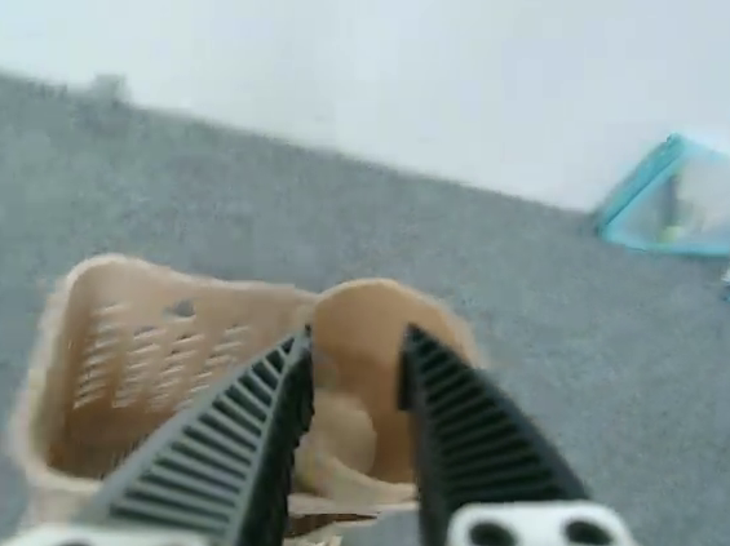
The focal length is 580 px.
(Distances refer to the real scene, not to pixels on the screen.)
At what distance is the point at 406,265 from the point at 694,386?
30.7 centimetres

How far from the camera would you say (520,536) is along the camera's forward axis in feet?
0.244

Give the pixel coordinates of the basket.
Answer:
(119, 343)

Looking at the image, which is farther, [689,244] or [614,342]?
[689,244]

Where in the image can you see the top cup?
[374,343]

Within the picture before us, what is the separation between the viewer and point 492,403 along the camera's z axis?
105mm

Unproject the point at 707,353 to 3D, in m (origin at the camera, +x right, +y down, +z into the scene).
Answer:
(0.347, 0.081, 0.589)

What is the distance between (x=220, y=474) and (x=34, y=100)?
44.0 cm

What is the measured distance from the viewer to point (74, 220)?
39.4 cm

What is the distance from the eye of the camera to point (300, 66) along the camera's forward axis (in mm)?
479

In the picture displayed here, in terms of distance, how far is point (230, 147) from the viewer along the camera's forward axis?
0.484 m

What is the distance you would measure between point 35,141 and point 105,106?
63 mm

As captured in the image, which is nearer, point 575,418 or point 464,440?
point 464,440

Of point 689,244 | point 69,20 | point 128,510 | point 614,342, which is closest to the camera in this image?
point 128,510

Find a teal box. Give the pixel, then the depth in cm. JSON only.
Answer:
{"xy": [689, 200], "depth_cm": 63.9}

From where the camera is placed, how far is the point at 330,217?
19.21 inches

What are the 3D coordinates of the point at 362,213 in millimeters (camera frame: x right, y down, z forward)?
(-2, -52, 505)

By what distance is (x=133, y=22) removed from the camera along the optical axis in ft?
1.423

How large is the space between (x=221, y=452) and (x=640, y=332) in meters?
0.551

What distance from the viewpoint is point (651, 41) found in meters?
0.496
